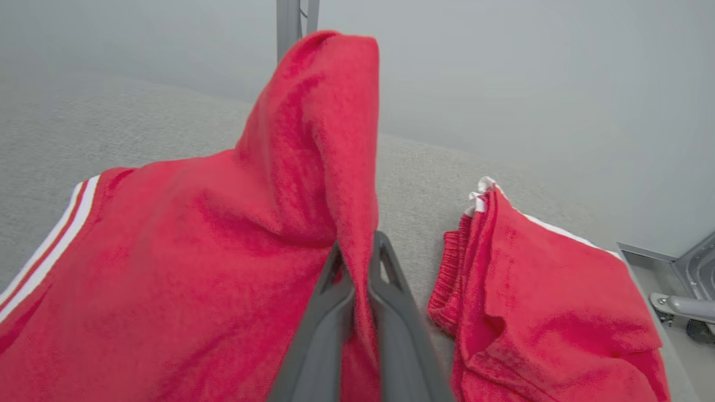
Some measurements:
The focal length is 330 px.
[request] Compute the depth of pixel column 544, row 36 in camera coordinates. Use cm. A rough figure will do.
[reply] 52cm
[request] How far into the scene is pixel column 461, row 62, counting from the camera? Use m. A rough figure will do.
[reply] 0.56m
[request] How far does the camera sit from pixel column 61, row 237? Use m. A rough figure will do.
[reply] 0.20m
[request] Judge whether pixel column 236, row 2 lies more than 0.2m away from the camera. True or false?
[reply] true
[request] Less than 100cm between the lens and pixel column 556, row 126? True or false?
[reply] true
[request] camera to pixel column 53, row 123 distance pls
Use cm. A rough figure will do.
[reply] 30cm
